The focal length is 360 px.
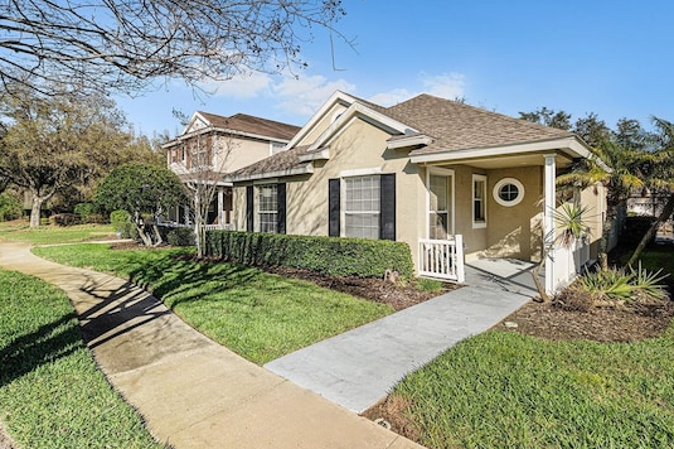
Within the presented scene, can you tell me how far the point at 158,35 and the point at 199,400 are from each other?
3755 millimetres

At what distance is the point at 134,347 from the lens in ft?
16.1

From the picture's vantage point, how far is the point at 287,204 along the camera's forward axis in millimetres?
12184

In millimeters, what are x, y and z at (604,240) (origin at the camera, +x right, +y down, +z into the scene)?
(5750, 323, 8271)

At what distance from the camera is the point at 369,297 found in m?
7.68

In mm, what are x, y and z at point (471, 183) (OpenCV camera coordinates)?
(4012, -1244, 11145)

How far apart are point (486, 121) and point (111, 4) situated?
881 cm

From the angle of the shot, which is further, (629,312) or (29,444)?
(629,312)

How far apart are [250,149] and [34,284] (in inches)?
586

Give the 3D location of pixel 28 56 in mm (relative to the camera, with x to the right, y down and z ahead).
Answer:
(-3476, -1895, 3825)

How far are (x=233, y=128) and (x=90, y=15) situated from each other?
18019 millimetres

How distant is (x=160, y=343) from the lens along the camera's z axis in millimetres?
5065

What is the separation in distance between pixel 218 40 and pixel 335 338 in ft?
13.7

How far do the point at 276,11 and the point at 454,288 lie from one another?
268 inches

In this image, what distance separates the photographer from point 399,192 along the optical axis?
30.7 feet

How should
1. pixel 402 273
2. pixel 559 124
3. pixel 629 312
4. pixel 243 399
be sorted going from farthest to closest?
pixel 559 124 → pixel 402 273 → pixel 629 312 → pixel 243 399

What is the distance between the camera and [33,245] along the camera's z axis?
16.6 metres

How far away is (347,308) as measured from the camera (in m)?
6.79

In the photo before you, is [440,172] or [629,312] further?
[440,172]

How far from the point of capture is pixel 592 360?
4624 mm

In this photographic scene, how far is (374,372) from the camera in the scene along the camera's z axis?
435cm

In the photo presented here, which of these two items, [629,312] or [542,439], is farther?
[629,312]

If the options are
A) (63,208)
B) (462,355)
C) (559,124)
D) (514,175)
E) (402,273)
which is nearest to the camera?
(462,355)
